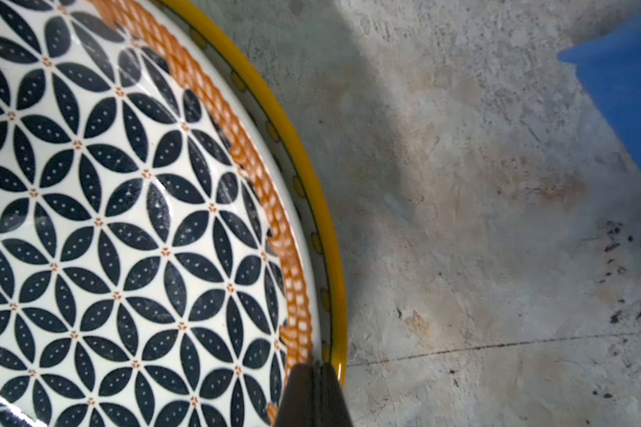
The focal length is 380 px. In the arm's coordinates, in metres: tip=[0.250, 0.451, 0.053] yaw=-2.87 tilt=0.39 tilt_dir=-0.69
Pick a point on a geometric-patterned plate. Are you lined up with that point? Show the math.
Geometric-patterned plate: pixel (39, 335)
Spot straight below the gripper: (334, 293)
Gap right in the picture ≈ -0.108 m
Gap up in the picture ≈ -0.017 m
Picture right, in the arm's axes = (cos(yaw), sin(yaw)) = (cos(-2.87), sin(-2.87)) = (-0.963, -0.268)
Picture up, in the arm's axes = (-sin(yaw), cos(yaw)) = (0.268, -0.963)
Move = gap right × picture right + gap up × picture up = -0.108 × (-0.963, -0.268) + (-0.017) × (0.268, -0.963) = (0.099, 0.045) m
Target = tip + move = (0.250, 0.451) + (0.099, 0.045) = (0.349, 0.496) m
Length of the move = √(0.099² + 0.045²) = 0.109 m
Lined up (within 0.02 m)? 0.109 ≥ 0.02, so no
